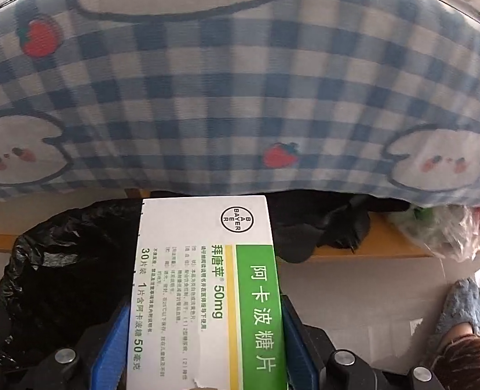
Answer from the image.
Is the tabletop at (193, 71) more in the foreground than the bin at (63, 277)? yes
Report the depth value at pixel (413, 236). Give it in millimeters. about 321 mm
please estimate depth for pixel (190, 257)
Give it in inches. about 4 in
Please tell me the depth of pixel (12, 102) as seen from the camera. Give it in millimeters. about 122 mm
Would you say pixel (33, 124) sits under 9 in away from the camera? yes
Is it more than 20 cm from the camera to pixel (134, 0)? no
